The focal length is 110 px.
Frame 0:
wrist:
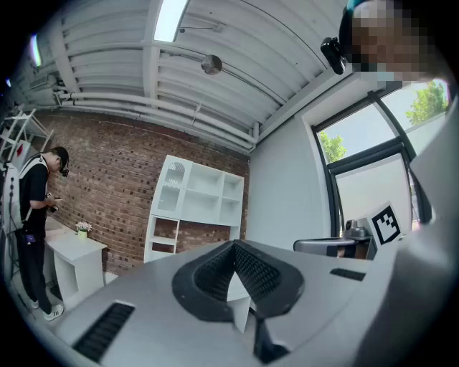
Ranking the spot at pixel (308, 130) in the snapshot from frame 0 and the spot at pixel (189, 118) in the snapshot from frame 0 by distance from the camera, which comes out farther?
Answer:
The spot at pixel (189, 118) in the snapshot from frame 0.
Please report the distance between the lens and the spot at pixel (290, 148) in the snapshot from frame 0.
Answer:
1.24 m.
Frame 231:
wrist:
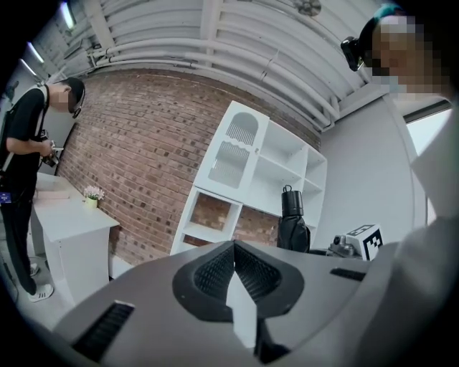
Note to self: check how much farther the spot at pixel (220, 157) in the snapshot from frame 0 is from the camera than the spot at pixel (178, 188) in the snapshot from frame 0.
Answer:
0.71 m.
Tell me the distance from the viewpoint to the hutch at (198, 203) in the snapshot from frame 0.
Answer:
1.32 m.
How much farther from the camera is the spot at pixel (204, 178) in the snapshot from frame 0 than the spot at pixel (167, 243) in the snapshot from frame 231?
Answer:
0.70 m.
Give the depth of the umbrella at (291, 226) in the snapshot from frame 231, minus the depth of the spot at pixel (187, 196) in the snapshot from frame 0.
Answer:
-1.12 m.
